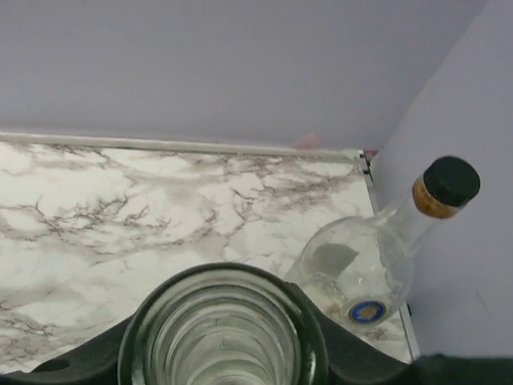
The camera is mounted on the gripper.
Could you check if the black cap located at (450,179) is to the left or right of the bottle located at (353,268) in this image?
Right
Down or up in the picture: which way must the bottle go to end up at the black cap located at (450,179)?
Up
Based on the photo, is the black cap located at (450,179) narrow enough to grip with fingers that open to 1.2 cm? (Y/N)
N
